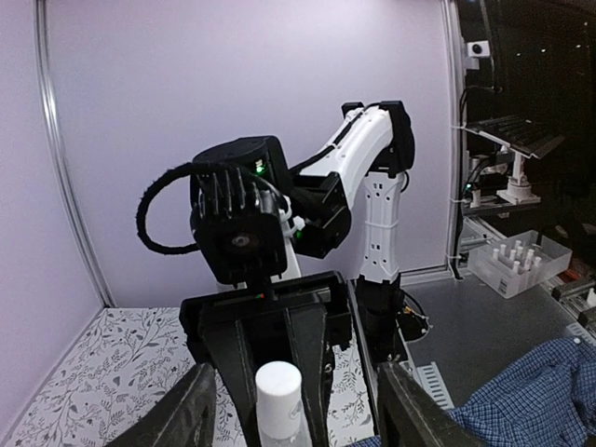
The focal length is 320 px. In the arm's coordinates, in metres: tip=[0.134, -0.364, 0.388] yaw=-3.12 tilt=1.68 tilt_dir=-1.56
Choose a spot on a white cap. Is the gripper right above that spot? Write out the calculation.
White cap: pixel (277, 379)
Going straight down, the gripper lands at: (297, 386)
Offset right in the picture ≈ -0.006 m
Offset up in the picture ≈ 0.001 m
Picture right, in the arm's axes = (cos(yaw), sin(yaw)) = (cos(-3.12), sin(-3.12)) = (-1.000, -0.022)
Picture up, in the arm's axes = (-sin(yaw), cos(yaw)) = (0.022, -1.000)
Move = offset right * picture right + offset up * picture up = -0.006 * (-1.000, -0.022) + 0.001 * (0.022, -1.000) = (0.006, -0.001) m
Goal = tip + move = (0.134, -0.364) + (0.006, -0.001) = (0.140, -0.365) m
Distance to move = sqrt(0.006^2 + (-0.001)^2) = 0.006 m
Lined up (within 0.02 m)? 0.006 < 0.02, so yes
